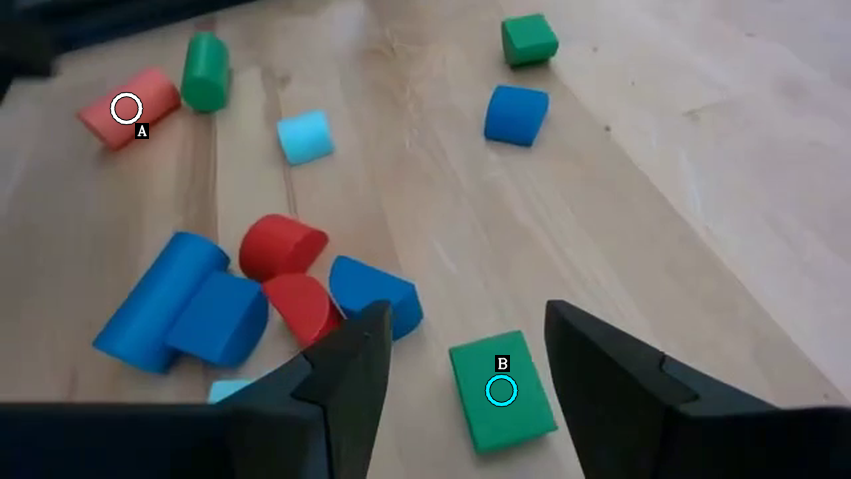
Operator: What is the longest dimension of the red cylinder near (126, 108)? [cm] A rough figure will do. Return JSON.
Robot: {"result_cm": 6}
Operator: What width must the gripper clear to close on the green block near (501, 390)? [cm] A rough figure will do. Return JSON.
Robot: {"result_cm": 3}
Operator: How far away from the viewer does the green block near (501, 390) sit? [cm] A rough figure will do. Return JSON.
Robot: {"result_cm": 16}
